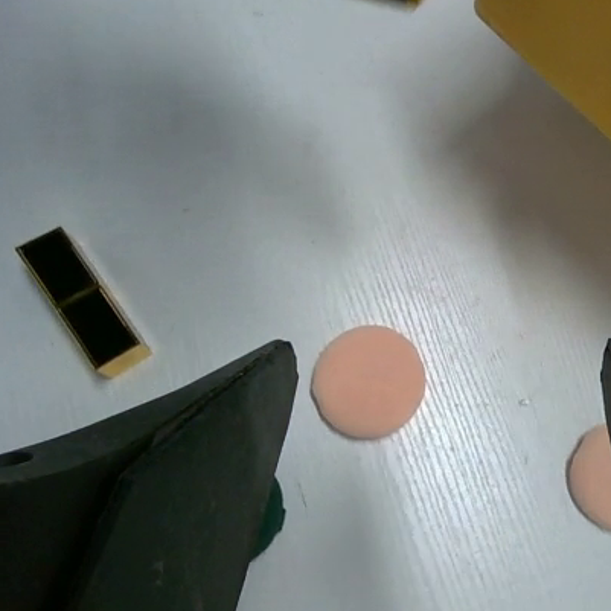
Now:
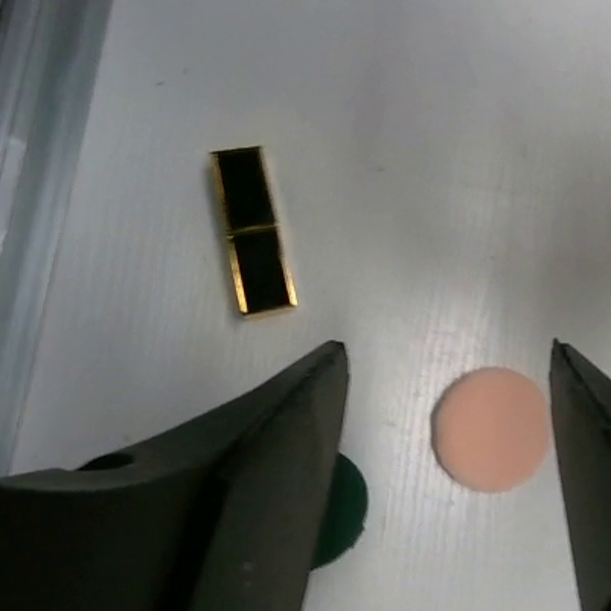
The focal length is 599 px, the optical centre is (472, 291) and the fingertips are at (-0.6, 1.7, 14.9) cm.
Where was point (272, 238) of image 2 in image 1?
[99, 298]
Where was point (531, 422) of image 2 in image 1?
[400, 362]
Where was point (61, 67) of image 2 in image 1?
out of view
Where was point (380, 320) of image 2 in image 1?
[234, 332]
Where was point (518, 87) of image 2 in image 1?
[282, 100]
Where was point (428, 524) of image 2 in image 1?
[344, 485]
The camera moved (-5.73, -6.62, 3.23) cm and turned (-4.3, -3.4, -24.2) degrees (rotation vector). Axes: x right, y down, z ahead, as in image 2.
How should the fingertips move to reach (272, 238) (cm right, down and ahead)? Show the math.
Match in image 1: (99, 298)
Lens distortion: small
Corrected for the turn = (99, 298) rotated by (4.3, 3.4, 24.2) degrees = (180, 112)
Shift in y = 112 - 238 = -126 px
Pixels from centre = 112 - 291 = -179 px
Depth = (focal length * move down - pixels from centre * move ahead) / shift = (599 * (-6.62) - (-179) * 3.23) / (-126) = (-3965.38 - (-578.17)) / (-126) = -3387.21 / (-126) = 26.9 cm
Right of the camera = (x - centre x) * depth / focal length = (272 - 472) * 26.9 / 599 = -9.0 cm
Down from the camera = (y - centre y) * depth / focal length = (238 - 291) * 26.9 / 599 = -2.4 cm
Offset = (right, down, depth) - fingertips = (-9.0, -2.4, 26.9) - (-0.6, 1.7, 14.9) = (-8.4, -4.1, 12.0) cm
Would closing now pinch that exact spot? no
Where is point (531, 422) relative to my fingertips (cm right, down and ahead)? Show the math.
Match in image 1: (400, 362)
Lens distortion: small
Corrected for the turn = (400, 362) rotated by (4.3, 3.4, 24.2) degrees = (422, 290)
Shift in y = 290 - 422 = -132 px
Pixels from centre = 290 - 291 = -1 px
Depth = (focal length * move down - pixels from centre * move ahead) / shift = (599 * (-6.62) - (-1) * 3.23) / (-132) = (-3965.38 - (-3.23)) / (-132) = -3962.15 / (-132) = 30.0 cm
Right of the camera = (x - centre x) * depth / focal length = (531 - 472) * 30.0 / 599 = 3.0 cm
Down from the camera = (y - centre y) * depth / focal length = (422 - 291) * 30.0 / 599 = 6.6 cm
Offset = (right, down, depth) - fingertips = (3.0, 6.6, 30.0) - (-0.6, 1.7, 14.9) = (3.6, 4.9, 15.1) cm
Would closing now pinch that exact spot? no
